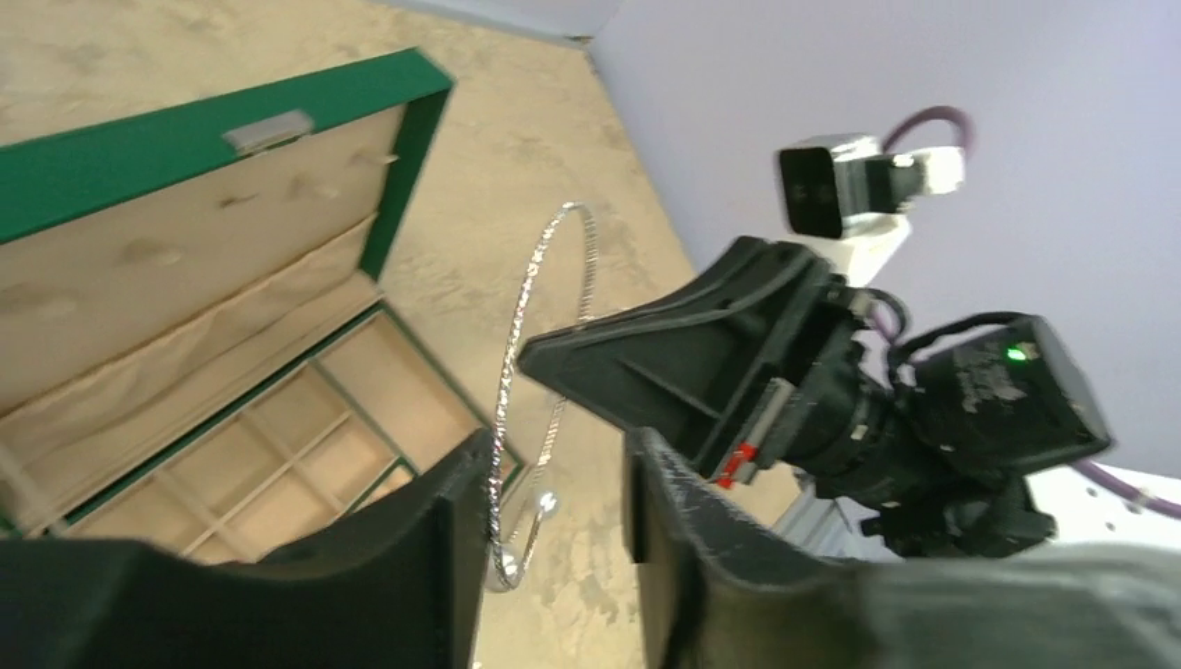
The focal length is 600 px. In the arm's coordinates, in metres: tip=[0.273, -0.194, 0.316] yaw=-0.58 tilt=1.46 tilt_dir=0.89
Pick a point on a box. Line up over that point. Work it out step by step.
Box: at (231, 397)
Going straight down, the gripper lands at: (239, 608)
Gap right in the image: about -0.048 m
Gap up in the image: about 0.094 m
Image right, in the arm's axes = (cos(yaw), sin(yaw)) = (cos(-0.58), sin(-0.58)) = (0.836, -0.548)
Image up, in the arm's axes = (-sin(yaw), cos(yaw)) = (0.548, 0.836)
Move = gap right * image right + gap up * image up = -0.048 * (0.836, -0.548) + 0.094 * (0.548, 0.836) = (0.011, 0.105) m
New position = tip + move = (0.273, -0.194) + (0.011, 0.105) = (0.284, -0.089) m
Length of the move = sqrt(0.011^2 + 0.105^2) = 0.106 m
Lined up to begin with (within 0.02 m)? 0.106 >= 0.02, so no
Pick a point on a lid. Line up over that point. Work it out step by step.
Lid: at (280, 138)
Going straight down, the gripper lands at: (239, 608)
Gap right in the image: about -0.080 m, after correcting for the viewing angle (in raw pixels, the point is right of the landing spot)
Gap up in the image: about 0.124 m
Image right, in the arm's axes = (cos(yaw), sin(yaw)) = (cos(-0.58), sin(-0.58)) = (0.836, -0.548)
Image up, in the arm's axes = (-sin(yaw), cos(yaw)) = (0.548, 0.836)
Move = gap right * image right + gap up * image up = -0.080 * (0.836, -0.548) + 0.124 * (0.548, 0.836) = (0.001, 0.148) m
New position = tip + move = (0.273, -0.194) + (0.001, 0.148) = (0.274, -0.046) m
Length of the move = sqrt(0.001^2 + 0.148^2) = 0.148 m
Lined up to begin with (within 0.02 m)? 0.148 >= 0.02, so no
